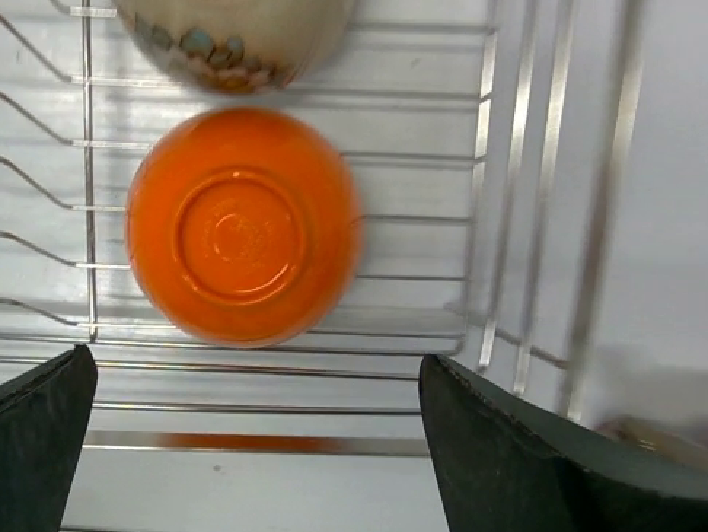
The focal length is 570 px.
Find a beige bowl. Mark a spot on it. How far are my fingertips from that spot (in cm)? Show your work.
Where the fingertips would meet: pixel (254, 363), depth ≈ 14.9 cm
Beige bowl: pixel (229, 15), depth ≈ 21.1 cm
Ahead = object depth - fingertip depth = 21.1 - 14.9 = 6.2 cm
Right of the fingertips ≈ -1.2 cm
Down from the fingertips ≈ -12.2 cm
Straight-line distance = √(ahead² + right² + down²) = √(6.2² + (-1.2)² + (-12.2)²) = 13.7 cm
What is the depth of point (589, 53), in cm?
29.2
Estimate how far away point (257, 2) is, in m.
0.21
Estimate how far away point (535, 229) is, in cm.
31.0
